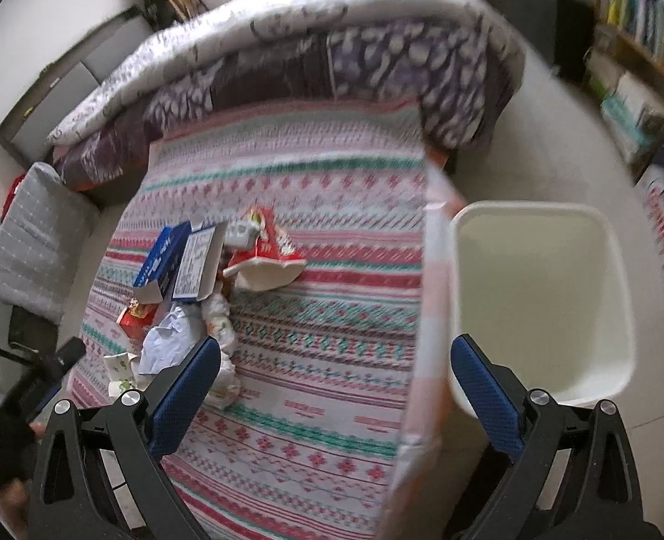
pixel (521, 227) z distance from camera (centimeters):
28.7
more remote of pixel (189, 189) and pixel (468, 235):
pixel (189, 189)
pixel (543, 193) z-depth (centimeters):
52.2
